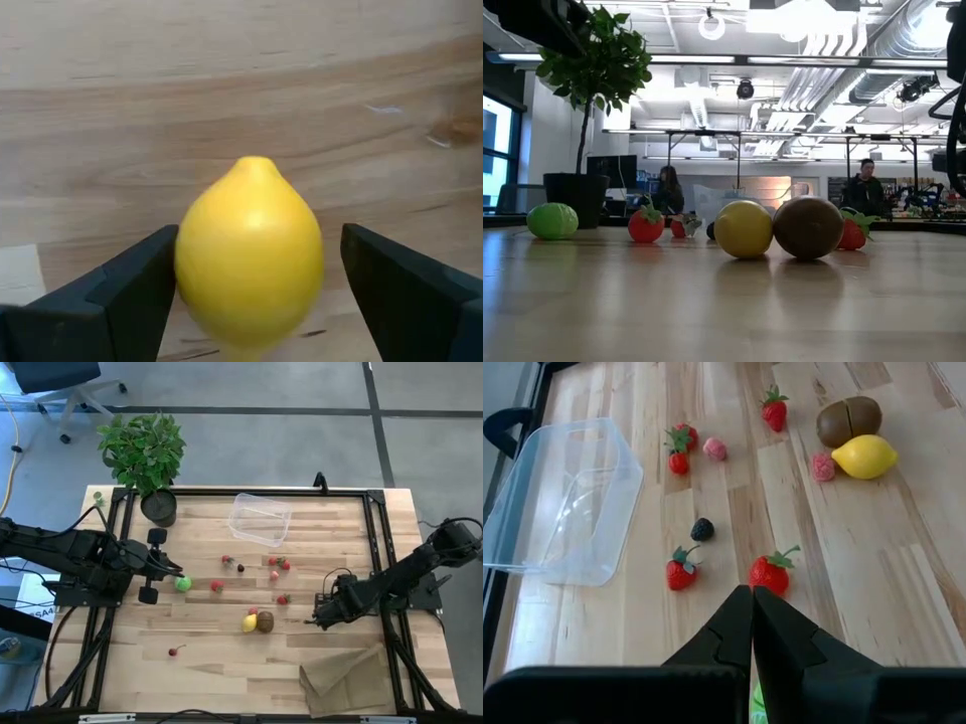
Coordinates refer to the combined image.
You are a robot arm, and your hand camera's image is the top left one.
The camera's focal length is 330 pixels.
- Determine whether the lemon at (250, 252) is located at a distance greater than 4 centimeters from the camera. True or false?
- True
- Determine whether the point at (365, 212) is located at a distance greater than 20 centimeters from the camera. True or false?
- False
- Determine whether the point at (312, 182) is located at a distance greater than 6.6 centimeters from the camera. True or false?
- True
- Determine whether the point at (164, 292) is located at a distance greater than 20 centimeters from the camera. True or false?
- False
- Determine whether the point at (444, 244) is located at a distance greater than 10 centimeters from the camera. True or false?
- True
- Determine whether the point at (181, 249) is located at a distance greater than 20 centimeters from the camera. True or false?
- False
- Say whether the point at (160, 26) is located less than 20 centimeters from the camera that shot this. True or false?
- True
